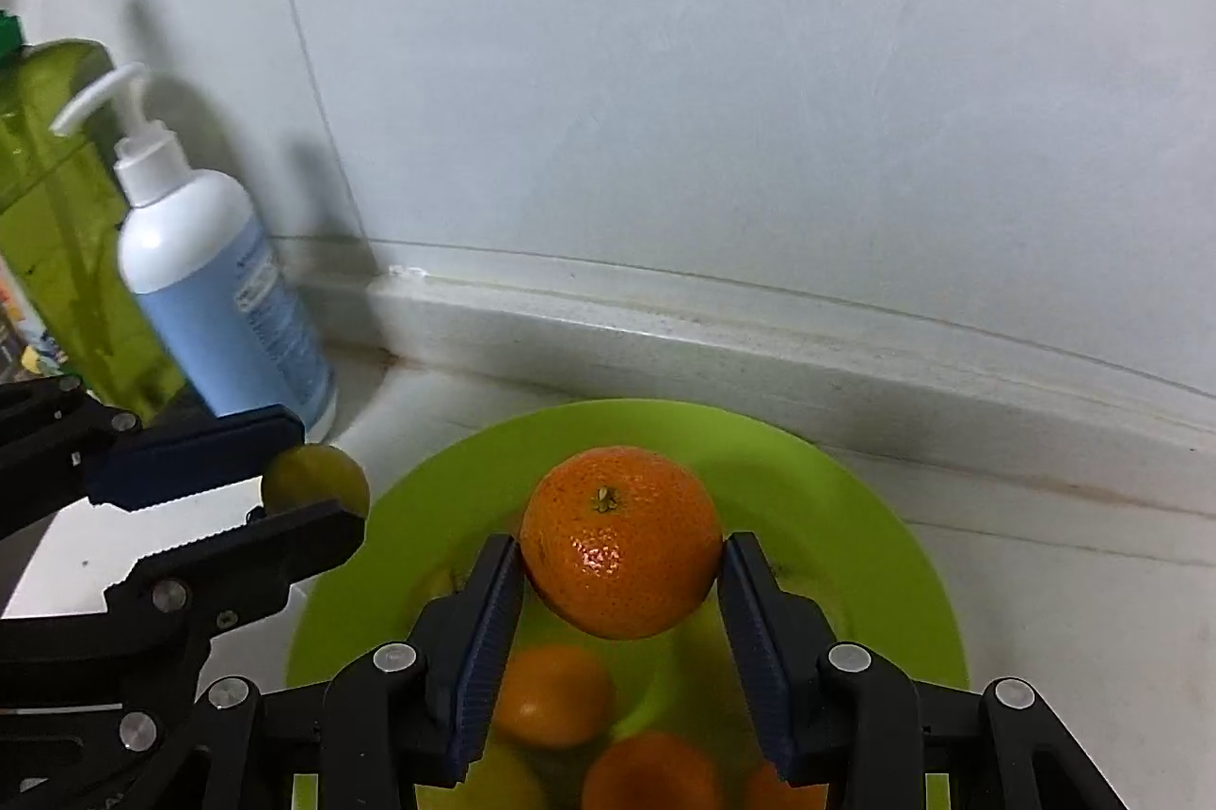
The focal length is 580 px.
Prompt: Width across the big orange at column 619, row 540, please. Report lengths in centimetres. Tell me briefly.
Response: 4.0 cm

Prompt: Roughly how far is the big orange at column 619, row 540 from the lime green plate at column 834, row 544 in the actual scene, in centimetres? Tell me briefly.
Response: Straight line: 11.1 cm.

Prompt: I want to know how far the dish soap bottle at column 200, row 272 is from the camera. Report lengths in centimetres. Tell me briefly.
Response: Estimated at 16.0 cm.

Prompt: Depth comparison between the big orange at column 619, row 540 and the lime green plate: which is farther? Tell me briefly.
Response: The lime green plate is further away.

